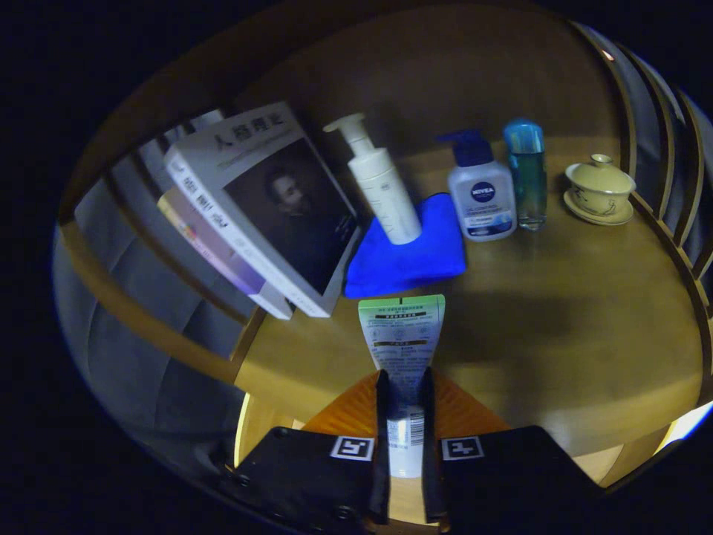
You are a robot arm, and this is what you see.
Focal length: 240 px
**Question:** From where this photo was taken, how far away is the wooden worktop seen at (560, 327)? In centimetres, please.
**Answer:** From the lens, the wooden worktop seen at (560, 327) is about 13.6 cm away.

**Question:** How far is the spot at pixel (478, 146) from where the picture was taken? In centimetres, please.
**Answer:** From the lens, the spot at pixel (478, 146) is about 16.3 cm away.

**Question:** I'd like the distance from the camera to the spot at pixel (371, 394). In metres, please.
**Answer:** From the lens, the spot at pixel (371, 394) is about 0.107 m away.

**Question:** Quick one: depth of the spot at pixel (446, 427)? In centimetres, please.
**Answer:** The spot at pixel (446, 427) is at a depth of 6.9 cm.

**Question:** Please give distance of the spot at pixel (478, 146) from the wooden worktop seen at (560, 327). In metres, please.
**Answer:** The spot at pixel (478, 146) and the wooden worktop seen at (560, 327) are 0.187 m apart.

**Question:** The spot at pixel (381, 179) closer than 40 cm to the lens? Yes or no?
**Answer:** Yes

